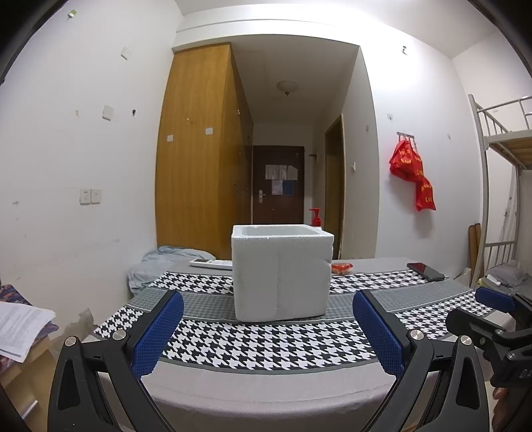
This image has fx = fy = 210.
Operator: From this photo, how wide is the white foam box near (281, 264)? Reply in plain English.
Robot: About 6.9 inches.
Operator: Estimate the distance between the camera and the white foam box near (281, 264). Reply in plain English.
Robot: About 13.4 inches from the camera.
